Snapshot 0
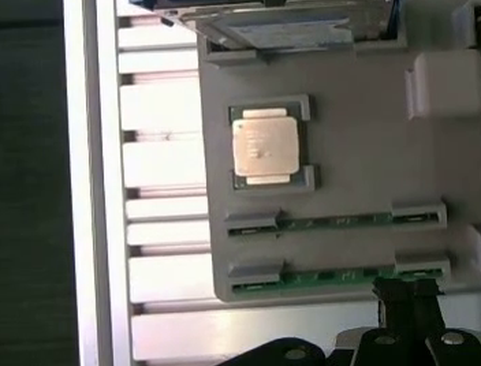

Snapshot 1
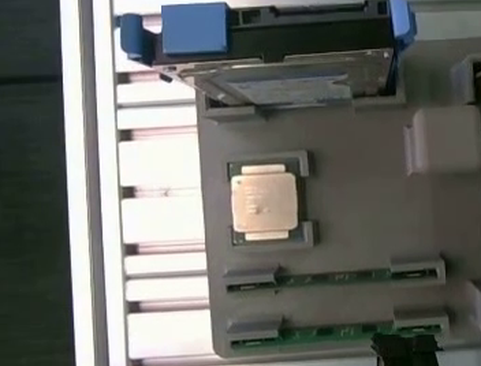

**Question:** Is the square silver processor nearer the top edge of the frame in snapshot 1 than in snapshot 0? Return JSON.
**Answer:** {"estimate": "no"}

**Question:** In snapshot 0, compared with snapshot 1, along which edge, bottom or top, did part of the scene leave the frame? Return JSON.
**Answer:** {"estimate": "top"}

